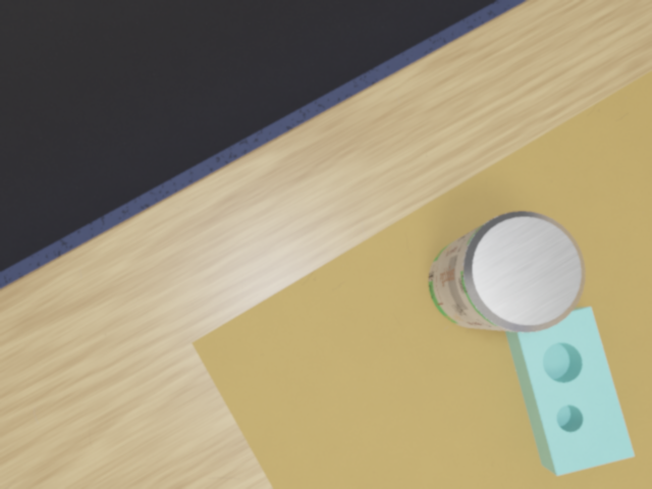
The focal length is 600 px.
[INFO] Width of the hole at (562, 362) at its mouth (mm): 27
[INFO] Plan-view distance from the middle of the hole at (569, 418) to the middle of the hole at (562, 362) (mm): 37
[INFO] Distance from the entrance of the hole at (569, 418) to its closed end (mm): 21
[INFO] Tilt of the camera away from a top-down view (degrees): 7
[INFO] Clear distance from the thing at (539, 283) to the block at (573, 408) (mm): 4
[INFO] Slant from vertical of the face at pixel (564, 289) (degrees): 90
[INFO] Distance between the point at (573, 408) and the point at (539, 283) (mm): 144
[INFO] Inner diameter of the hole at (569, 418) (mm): 18
